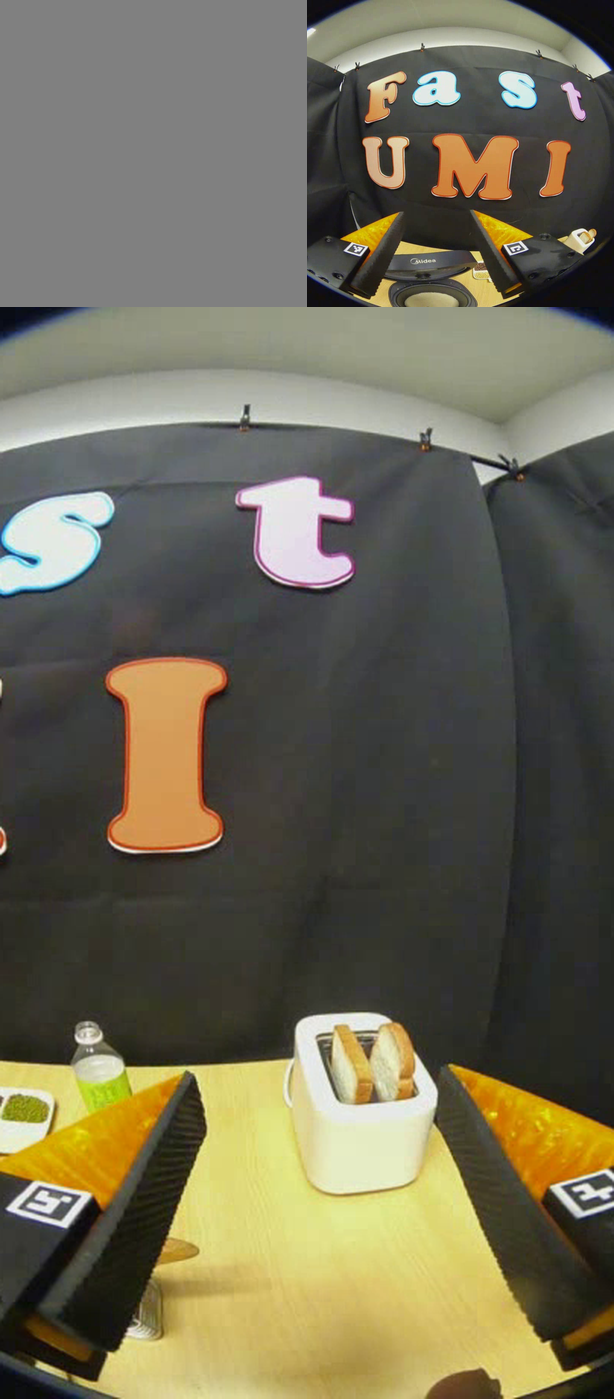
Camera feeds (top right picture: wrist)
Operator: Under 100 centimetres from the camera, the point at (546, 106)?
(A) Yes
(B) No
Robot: A
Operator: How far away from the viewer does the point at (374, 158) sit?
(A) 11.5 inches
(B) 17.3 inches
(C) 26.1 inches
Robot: C
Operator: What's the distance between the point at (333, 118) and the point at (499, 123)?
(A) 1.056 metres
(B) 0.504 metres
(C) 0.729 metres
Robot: A
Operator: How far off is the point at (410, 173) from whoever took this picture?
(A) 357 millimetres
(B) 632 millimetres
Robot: B
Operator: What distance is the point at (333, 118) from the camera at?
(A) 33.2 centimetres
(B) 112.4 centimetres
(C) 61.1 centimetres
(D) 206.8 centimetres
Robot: C
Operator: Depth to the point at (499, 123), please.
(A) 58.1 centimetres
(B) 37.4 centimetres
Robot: A
